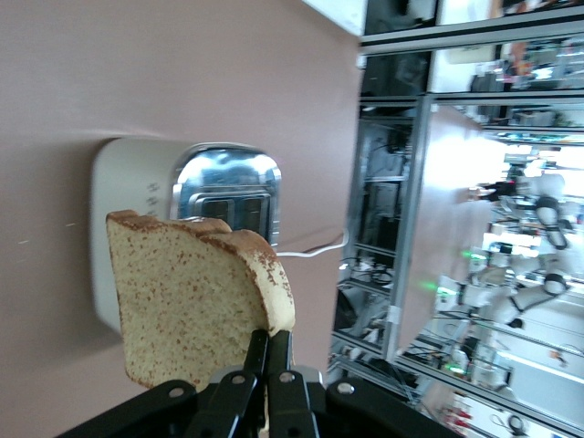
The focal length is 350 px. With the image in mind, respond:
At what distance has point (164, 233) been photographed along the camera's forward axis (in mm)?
186

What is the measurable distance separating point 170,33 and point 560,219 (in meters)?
1.71

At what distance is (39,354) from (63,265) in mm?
107

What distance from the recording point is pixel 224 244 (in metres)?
0.16

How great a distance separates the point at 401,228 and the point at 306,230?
0.82 metres

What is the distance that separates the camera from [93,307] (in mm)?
453

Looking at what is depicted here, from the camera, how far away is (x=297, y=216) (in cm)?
78.7

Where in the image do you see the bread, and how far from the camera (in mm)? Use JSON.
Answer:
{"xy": [196, 306], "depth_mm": 179}

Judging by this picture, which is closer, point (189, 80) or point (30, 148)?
point (30, 148)

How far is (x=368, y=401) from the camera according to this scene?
10.2 cm

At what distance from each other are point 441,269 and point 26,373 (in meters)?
2.00

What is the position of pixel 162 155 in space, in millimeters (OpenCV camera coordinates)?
(-125, -62, 336)

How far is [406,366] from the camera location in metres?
1.66

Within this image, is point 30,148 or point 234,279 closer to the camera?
point 234,279

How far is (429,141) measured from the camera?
4.722 feet

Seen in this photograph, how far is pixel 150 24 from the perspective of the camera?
1.470ft

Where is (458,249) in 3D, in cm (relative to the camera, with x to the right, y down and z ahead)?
(107.9, 19.1, 230.8)

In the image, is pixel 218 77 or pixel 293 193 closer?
pixel 218 77
